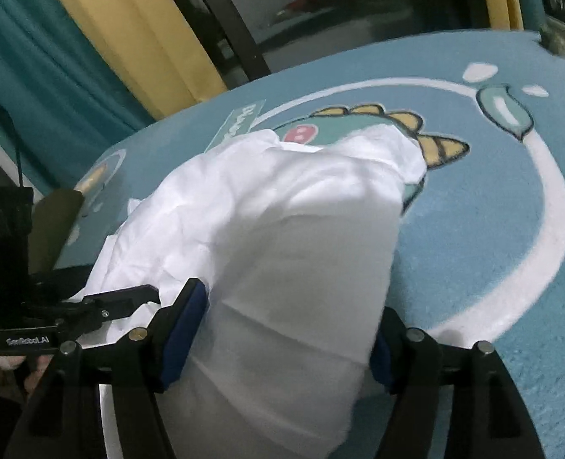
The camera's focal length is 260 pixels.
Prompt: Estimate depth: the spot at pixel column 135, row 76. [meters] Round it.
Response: 0.44 m from the camera.

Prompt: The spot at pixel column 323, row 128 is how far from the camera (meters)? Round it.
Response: Around 0.21 m.

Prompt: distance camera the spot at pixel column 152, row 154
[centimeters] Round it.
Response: 39 cm.

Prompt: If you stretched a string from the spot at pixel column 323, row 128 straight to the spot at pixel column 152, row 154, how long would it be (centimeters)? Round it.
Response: I'd say 32 cm.

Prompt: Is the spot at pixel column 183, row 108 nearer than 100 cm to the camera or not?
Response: yep

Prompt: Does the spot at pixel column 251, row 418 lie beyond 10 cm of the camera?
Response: nope

